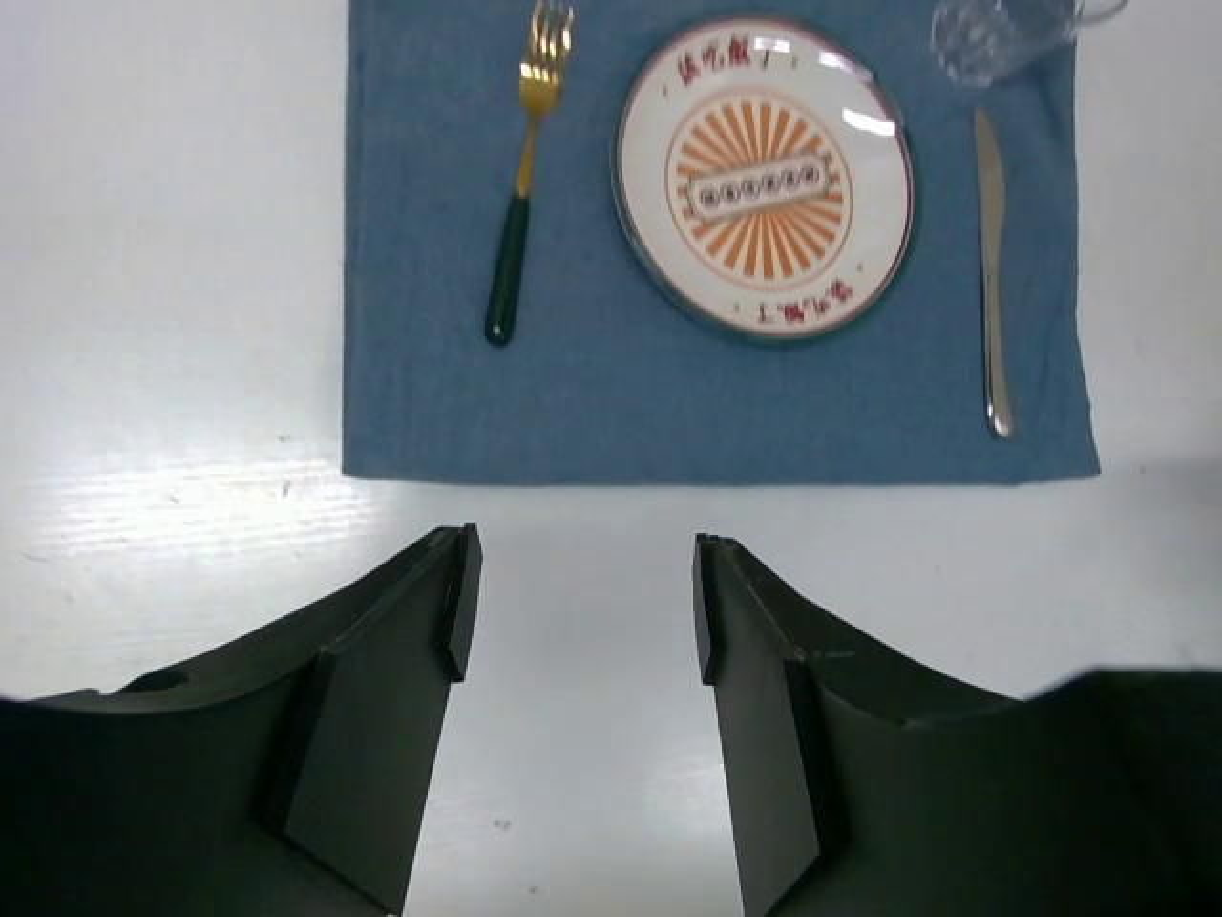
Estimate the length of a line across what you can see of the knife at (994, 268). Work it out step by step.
Actual span ≈ 21.4 cm
Edge pixels: (988, 119), (1001, 435)
Apparent span = √((1001 - 988)² + (435 - 119)²) = 316 px
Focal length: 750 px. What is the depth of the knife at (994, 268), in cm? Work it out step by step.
Depth = focal length · actual span / apparent span = 750 · 21.4 / 316 = 50.8 cm
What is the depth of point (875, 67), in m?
0.482
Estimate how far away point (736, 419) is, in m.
0.443
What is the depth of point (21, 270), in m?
0.358
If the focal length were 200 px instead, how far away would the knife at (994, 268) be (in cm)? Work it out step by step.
Depth = focal length · actual span / apparent span = 200 · 21.4 / 316 = 13.5 cm
